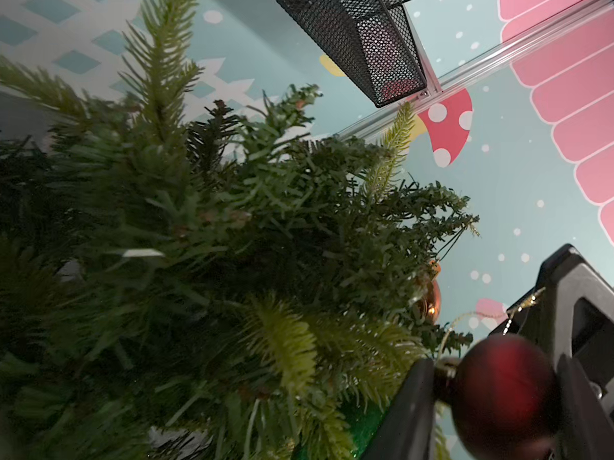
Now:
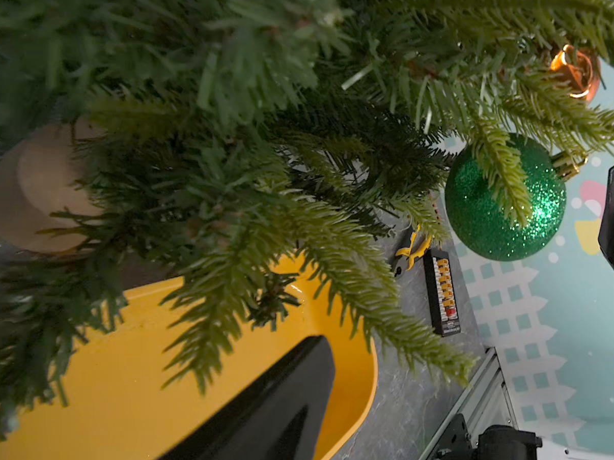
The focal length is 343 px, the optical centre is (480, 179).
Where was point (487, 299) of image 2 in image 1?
hidden
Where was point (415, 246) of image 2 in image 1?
hidden
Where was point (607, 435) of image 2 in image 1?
out of view
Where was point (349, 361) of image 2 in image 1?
out of view
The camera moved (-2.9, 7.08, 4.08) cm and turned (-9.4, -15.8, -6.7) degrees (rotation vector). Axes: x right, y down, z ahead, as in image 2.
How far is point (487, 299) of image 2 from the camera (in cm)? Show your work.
In image 1: hidden, so can't triangulate
Depth by eye ≈ 78.4 cm
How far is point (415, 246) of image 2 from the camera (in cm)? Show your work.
In image 1: hidden, so can't triangulate
Depth by eye ≈ 61.7 cm
